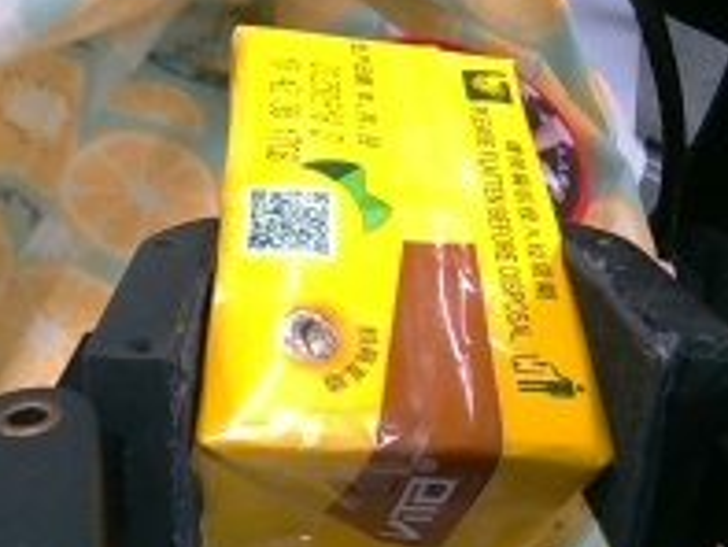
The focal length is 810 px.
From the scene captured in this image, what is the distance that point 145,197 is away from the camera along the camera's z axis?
23.2 centimetres

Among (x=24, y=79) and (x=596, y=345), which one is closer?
(x=596, y=345)

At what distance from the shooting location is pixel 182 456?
0.078 metres

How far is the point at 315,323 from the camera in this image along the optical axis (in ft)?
0.287

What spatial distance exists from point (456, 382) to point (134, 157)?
178mm

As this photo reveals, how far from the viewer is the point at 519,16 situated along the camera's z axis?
240 millimetres

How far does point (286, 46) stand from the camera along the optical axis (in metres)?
0.121

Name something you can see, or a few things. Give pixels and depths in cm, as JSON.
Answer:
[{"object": "yellow drink carton", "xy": [386, 290], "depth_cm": 9.2}]

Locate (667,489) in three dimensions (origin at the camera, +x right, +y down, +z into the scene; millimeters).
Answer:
(29, 21, 81)

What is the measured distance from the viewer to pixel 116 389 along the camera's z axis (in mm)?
73

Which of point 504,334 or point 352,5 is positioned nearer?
point 504,334

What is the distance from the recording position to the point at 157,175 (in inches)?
9.36

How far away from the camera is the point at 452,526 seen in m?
0.091

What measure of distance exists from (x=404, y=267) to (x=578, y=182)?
0.356ft

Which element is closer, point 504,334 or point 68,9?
point 504,334

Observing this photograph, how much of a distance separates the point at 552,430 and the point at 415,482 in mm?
15

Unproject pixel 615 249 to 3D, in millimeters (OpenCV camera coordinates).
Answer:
(30, -3, 100)

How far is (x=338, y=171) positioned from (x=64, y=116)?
134 millimetres
